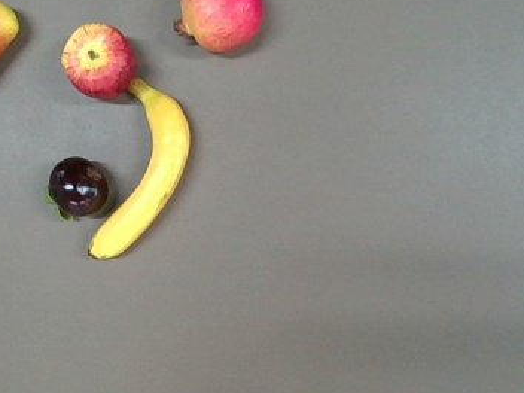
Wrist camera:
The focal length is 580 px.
<question>in this photo, which way does the small dark round fruit near (x=79, y=186) have to slide to end up at the plain pinkish-red round fruit near (x=221, y=9): right or left?</question>
<answer>right</answer>
<question>Check this for me: is the small dark round fruit near (x=79, y=186) wider than 2.8 centimeters?</question>
<answer>yes</answer>
<question>In the image, should the small dark round fruit near (x=79, y=186) move up or down to reach the plain pinkish-red round fruit near (x=221, y=9)?</question>
<answer>up</answer>
<question>How should the plain pinkish-red round fruit near (x=221, y=9) be displaced, using the camera's left/right, up/down and forward/back directions, so that it sits where the yellow banana near (x=149, y=173) is? Measure in cm.</question>
<answer>left: 7.1 centimeters / down: 14.5 centimeters / forward: 5.3 centimeters</answer>
